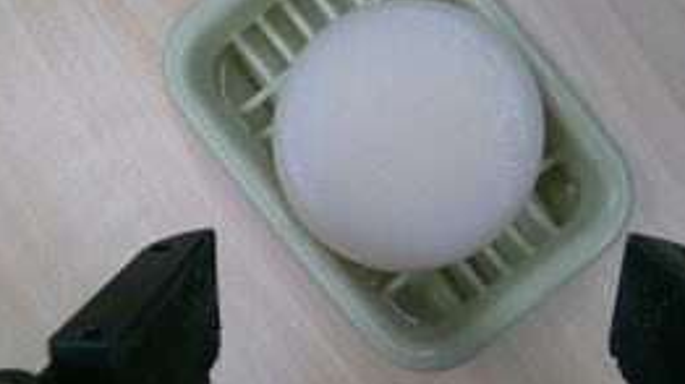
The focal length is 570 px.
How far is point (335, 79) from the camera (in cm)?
13.0
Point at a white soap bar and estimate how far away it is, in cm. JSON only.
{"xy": [409, 131], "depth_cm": 12.9}
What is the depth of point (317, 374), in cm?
18.7
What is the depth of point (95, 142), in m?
0.189
